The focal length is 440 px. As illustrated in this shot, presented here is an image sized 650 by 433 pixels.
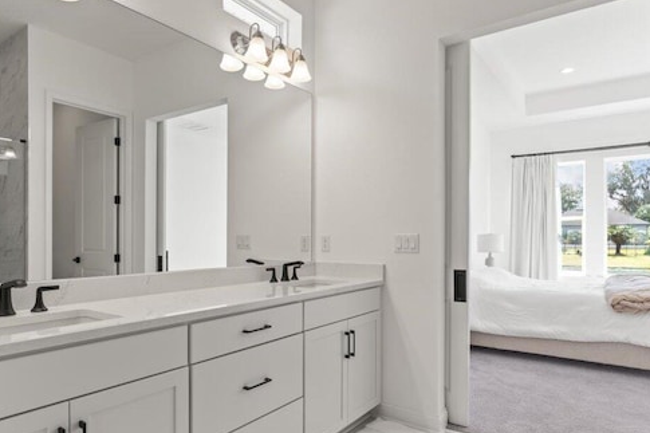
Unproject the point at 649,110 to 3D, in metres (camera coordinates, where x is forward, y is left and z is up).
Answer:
(5.68, -4.09, 1.33)

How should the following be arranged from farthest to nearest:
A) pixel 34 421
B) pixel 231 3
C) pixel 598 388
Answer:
pixel 598 388
pixel 231 3
pixel 34 421

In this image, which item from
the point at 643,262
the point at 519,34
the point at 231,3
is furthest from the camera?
the point at 643,262

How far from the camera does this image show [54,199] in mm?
1672

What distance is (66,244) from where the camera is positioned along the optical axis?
5.58 ft

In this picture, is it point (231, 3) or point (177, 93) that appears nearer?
point (177, 93)

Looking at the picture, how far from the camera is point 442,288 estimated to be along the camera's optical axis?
2537mm

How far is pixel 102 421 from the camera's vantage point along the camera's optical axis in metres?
1.23

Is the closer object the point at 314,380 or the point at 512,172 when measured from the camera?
the point at 314,380

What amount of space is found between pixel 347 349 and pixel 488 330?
2.32 metres

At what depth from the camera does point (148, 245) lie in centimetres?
202

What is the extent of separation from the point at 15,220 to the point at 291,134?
5.58ft

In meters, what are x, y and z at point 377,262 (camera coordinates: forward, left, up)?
(2.70, -0.32, -0.28)

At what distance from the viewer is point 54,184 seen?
167 cm

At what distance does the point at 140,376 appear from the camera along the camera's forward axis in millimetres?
1329

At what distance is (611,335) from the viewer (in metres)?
3.64

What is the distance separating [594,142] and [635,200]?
0.94 meters

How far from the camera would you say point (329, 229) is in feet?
9.55

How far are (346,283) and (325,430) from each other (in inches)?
30.8

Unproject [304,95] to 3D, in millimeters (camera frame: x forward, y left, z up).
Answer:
(2973, 140, 815)

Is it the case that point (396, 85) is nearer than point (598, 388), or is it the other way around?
point (396, 85)

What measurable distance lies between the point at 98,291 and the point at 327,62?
2048 millimetres

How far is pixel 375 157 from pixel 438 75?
586 millimetres
